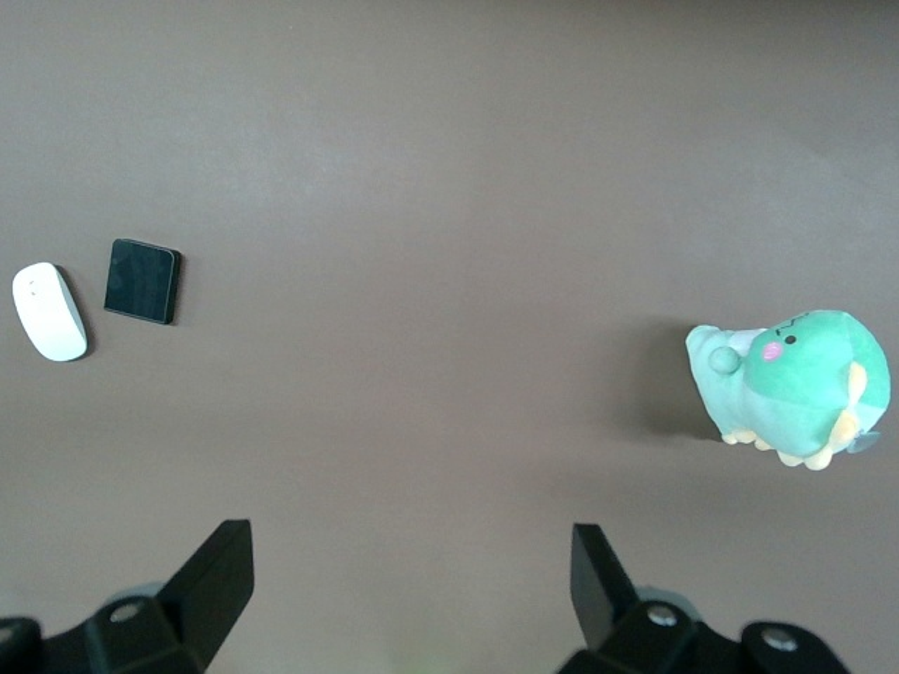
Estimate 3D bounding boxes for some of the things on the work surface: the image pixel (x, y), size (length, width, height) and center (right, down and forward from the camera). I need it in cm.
green plush toy: [809, 388]; [11.4, 11.0, 18.4]; [30.3, 3.8, 50.7] cm

